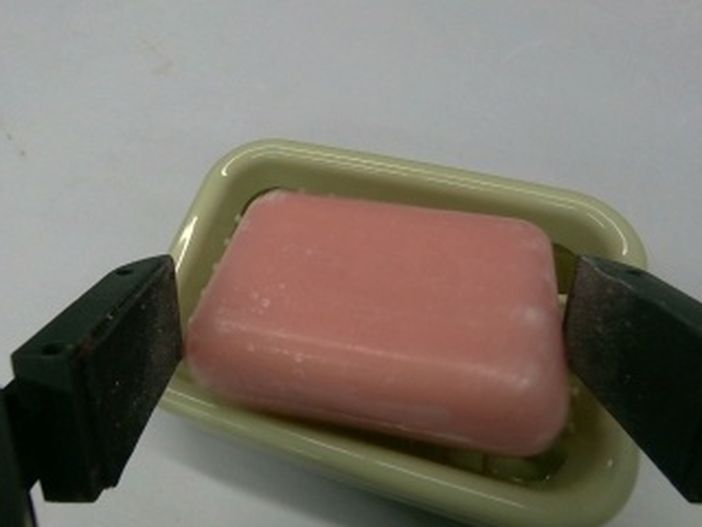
the pale green soap dish located at column 415, row 183 camera distance (centimetres)	13.7
the point at column 288, row 176 observed depth (centimetres)	14.8
sensor-to-point at column 365, row 326 distance (centimetres)	10.4
the point at column 435, row 312 z-depth (centimetres)	10.4
viewer distance to the point at column 253, row 297 (centimetres)	10.8
